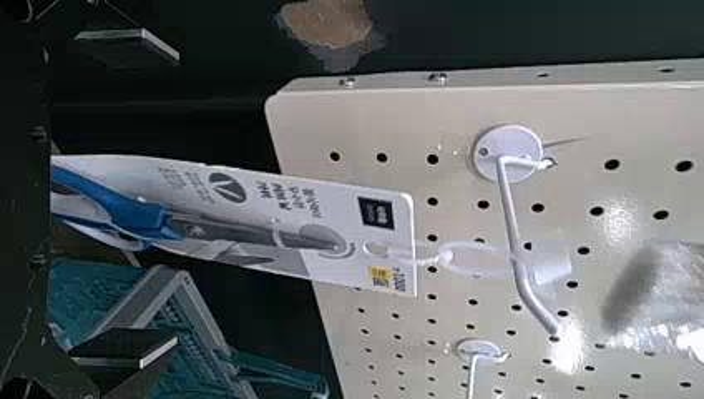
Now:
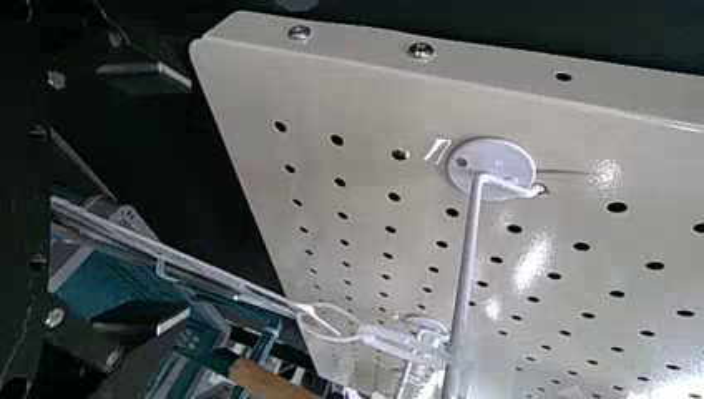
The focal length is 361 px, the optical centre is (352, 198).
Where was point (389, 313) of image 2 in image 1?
[439, 346]
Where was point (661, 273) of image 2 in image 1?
[669, 221]
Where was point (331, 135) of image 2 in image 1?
[376, 154]
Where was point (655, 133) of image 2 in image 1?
[616, 95]
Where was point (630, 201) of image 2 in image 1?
[619, 157]
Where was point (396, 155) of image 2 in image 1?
[430, 160]
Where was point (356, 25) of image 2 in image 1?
[386, 73]
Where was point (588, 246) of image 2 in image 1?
[602, 210]
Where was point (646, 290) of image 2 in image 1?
[664, 243]
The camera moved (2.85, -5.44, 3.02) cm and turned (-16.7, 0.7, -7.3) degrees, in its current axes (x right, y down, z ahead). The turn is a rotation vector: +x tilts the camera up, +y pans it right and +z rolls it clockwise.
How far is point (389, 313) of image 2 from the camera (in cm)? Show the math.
Match in image 1: (439, 346)
Lens distortion: small
With the camera's turn undone = (439, 346) rotated by (16.7, -0.7, 7.3) degrees = (416, 242)
Disparity in y = 242 - 313 = -71 px
Pixels from centre = 242 - 198 = 44 px
Depth = (focal length · move down - pixels from centre · move ahead) / disparity = (361 · (-5.44) - 44 · 3.02) / (-71) = (-1963.84 - 132.88) / (-71) = -2096.72 / (-71) = 29.5 cm
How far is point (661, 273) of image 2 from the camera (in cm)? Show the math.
Match in image 1: (669, 221)
Lens distortion: small
With the camera's turn undone = (669, 221) rotated by (16.7, -0.7, 7.3) degrees = (665, 155)
Disparity in y = 155 - 273 = -118 px
Pixels from centre = 155 - 198 = -43 px
Depth = (focal length · move down - pixels from centre · move ahead) / disparity = (361 · (-5.44) - (-43) · 3.02) / (-118) = (-1963.84 - (-129.86)) / (-118) = -1833.98 / (-118) = 15.5 cm
